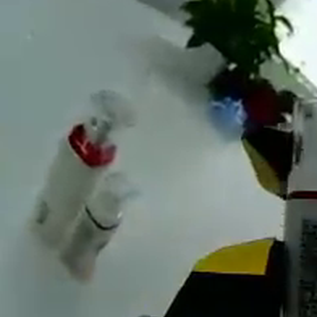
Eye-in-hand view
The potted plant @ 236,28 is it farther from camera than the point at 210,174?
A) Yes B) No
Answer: A)
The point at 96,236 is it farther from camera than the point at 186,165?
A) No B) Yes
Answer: A)
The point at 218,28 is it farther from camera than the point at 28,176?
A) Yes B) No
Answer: A)
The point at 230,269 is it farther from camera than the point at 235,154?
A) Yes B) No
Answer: B)
